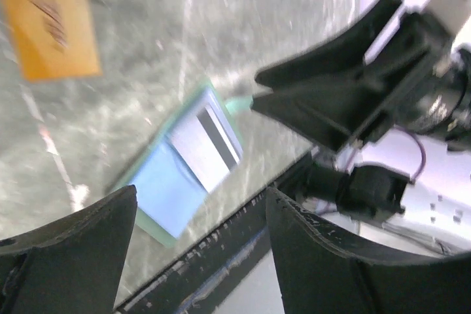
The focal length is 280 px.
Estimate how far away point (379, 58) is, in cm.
18.2
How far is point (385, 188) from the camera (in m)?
0.406
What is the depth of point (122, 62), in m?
0.232
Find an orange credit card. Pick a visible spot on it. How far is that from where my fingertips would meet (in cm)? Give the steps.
Where the fingertips would meet: pixel (200, 192), depth ≈ 14.9 cm
Orange credit card: pixel (52, 23), depth ≈ 19.1 cm
Forward = object depth − fingertip depth = 19.1 − 14.9 = 4.2 cm
Right of the fingertips ≈ -10.3 cm
Down from the fingertips ≈ -11.0 cm
Distance = √(forward² + right² + down²) = √(4.2² + (-10.3)² + (-11.0)²) = 15.6 cm
